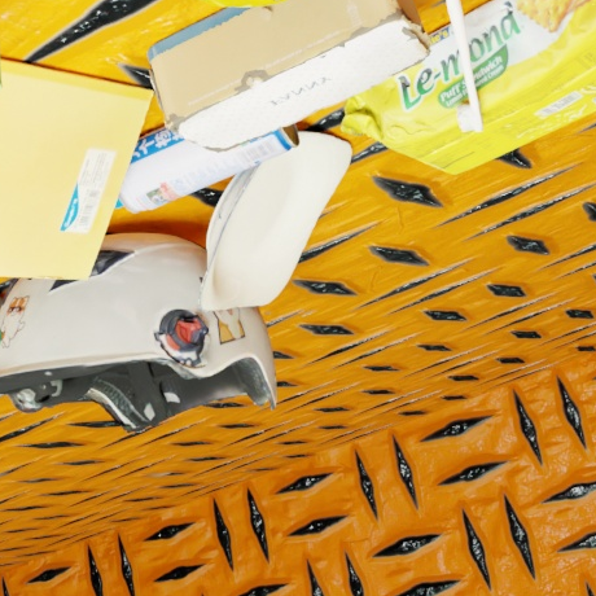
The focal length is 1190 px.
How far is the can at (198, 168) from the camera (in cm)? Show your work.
Endpoints: (118, 200), (293, 128)
Actual size ≈ 13.7 cm
Size in the image = √((293 − 118)² + (200 − 128)²) = 189 px
Distance = focal length × actual size / size in the image = 1190 × 13.7 / 189 = 86.3 cm
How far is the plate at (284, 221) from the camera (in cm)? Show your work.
Endpoints: (310, 131), (216, 311)
Actual size ≈ 16.7 cm
Size in the image = √((310 − 216)² + (311 − 131)²) = 203 px
Distance = focal length × actual size / size in the image = 1190 × 16.7 / 203 = 97.9 cm
